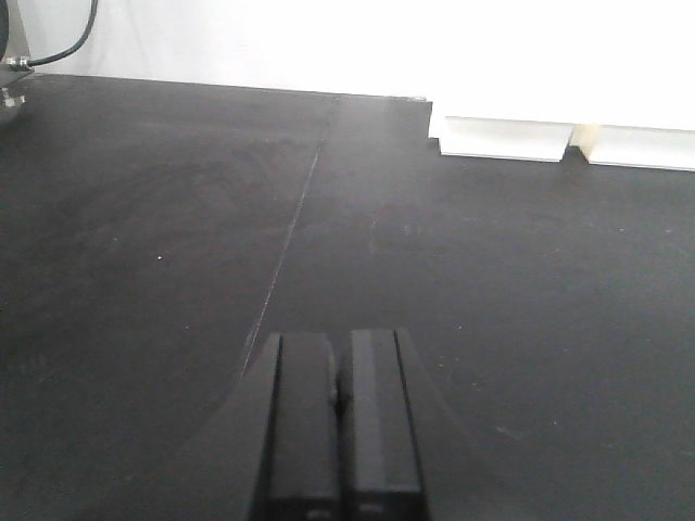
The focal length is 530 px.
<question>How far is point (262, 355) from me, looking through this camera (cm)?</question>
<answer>Looks like 10.2cm.</answer>
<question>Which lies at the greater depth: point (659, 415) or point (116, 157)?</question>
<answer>I think point (116, 157).</answer>
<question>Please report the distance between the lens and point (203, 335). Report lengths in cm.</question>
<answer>The camera is 33.7cm from point (203, 335).</answer>
